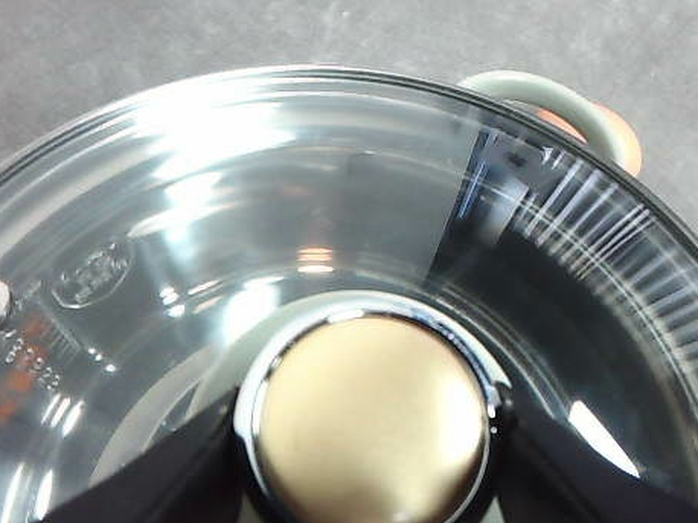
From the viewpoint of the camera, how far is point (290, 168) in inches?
8.62

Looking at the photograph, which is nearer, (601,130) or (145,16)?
(601,130)

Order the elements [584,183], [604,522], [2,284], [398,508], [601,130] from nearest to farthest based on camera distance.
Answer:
1. [604,522]
2. [398,508]
3. [2,284]
4. [584,183]
5. [601,130]

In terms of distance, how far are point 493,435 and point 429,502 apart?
0.052 feet

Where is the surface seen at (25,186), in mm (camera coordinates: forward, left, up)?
(193, 88, 20)

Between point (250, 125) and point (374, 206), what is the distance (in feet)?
0.152

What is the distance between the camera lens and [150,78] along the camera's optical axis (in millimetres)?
382

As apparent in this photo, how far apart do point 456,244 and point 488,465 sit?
0.123 m

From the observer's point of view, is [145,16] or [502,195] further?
[145,16]

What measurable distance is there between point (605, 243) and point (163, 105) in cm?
13.8

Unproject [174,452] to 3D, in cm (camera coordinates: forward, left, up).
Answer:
(10.3, 2.6, -2.8)

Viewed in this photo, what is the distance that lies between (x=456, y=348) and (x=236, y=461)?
43 mm

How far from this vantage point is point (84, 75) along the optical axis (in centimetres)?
37.9

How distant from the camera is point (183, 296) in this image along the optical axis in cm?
21.6

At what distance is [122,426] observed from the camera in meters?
0.207

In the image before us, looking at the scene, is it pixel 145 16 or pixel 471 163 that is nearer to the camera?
pixel 471 163

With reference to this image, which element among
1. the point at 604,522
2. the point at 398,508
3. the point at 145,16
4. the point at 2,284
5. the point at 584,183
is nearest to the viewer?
the point at 604,522

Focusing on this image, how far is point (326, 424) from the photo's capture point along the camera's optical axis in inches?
4.29

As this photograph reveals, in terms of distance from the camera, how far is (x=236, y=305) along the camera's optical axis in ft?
0.723

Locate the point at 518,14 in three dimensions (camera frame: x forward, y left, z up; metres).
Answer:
(0.427, -0.105, 0.152)

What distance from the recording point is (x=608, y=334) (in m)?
0.210

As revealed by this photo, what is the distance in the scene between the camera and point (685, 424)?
0.195 metres

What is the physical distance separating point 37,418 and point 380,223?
0.116 m
